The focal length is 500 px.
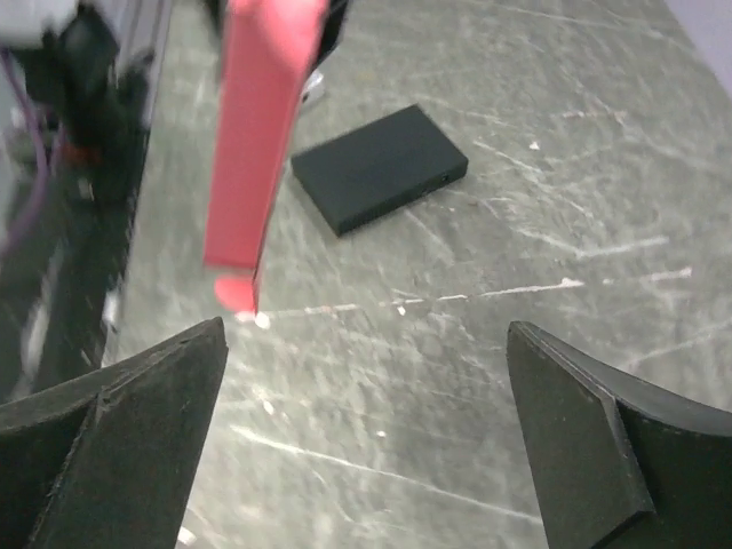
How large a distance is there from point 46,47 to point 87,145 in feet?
0.370

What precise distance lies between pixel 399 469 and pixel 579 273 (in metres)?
0.254

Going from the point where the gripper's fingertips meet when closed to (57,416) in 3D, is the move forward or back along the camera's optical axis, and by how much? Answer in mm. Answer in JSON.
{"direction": "back", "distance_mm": 68}

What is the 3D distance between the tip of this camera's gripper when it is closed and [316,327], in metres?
0.291

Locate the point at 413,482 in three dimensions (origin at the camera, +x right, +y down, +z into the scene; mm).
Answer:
(36, 158, 376)

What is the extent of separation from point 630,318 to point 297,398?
0.312 m

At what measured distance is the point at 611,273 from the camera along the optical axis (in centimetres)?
47.6

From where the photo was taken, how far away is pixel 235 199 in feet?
0.652

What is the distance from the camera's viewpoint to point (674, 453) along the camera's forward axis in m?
0.063

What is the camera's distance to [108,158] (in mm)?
513

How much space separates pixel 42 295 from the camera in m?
0.437

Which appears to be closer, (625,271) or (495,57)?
(625,271)

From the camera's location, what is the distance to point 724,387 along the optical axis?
42.3 centimetres

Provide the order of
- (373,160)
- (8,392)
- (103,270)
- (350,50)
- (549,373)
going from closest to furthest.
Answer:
1. (549,373)
2. (8,392)
3. (103,270)
4. (373,160)
5. (350,50)

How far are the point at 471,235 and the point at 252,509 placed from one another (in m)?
0.310

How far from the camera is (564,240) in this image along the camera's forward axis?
494 mm

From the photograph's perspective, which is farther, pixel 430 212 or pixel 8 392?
pixel 430 212

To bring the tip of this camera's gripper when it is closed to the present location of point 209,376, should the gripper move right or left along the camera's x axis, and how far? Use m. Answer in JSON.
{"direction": "left", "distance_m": 0.044}

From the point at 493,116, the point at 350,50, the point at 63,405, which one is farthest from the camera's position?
the point at 350,50

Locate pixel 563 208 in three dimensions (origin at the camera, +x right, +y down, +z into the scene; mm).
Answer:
(208, -69, 514)

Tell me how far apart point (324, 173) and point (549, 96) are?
31.2cm

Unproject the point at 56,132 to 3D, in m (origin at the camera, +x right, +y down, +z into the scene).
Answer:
(-0.315, -0.145, 0.513)

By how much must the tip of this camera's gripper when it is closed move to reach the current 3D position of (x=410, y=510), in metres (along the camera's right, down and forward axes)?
(0.033, 0.157, 0.217)

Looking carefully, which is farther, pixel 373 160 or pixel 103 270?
pixel 373 160

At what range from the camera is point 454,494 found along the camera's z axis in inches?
14.70

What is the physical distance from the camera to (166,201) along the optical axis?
496 millimetres

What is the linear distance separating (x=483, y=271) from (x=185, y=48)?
1.487 ft
